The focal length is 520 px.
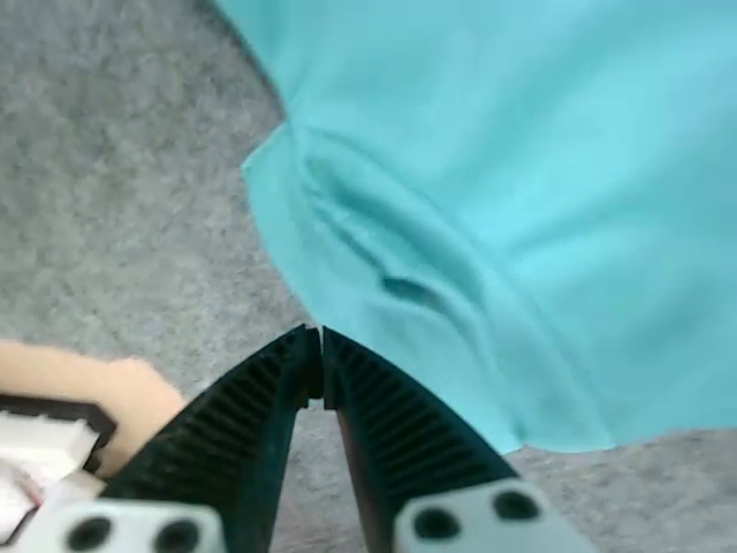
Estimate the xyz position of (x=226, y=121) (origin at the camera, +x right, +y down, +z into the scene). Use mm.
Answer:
(-34, -38, 133)

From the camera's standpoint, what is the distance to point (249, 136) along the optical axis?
134mm

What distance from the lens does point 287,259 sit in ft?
0.500

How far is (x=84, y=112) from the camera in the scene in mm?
136

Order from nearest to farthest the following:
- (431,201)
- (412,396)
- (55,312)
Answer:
(412,396)
(431,201)
(55,312)

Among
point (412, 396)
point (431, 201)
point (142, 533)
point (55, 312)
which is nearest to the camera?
point (142, 533)

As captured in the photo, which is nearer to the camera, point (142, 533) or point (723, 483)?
point (142, 533)

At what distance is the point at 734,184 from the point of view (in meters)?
0.127

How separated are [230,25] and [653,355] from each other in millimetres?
147

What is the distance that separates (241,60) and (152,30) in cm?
2.1

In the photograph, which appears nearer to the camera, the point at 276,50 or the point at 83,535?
the point at 83,535

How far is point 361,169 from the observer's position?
0.134 metres

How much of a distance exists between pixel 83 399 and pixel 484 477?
168mm

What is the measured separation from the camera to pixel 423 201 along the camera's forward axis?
137 mm

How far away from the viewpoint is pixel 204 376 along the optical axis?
0.601 ft

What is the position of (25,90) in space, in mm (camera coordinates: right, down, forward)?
(-86, -46, 134)

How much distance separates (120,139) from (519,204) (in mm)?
106

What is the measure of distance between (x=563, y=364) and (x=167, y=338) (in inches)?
5.04

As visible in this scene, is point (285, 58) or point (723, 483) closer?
point (285, 58)

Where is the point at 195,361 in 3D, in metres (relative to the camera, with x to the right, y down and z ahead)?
(-0.057, 0.031, 0.180)

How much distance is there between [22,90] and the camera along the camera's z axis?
0.441 ft

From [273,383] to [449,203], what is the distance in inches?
2.55

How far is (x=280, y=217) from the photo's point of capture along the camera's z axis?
0.474 feet
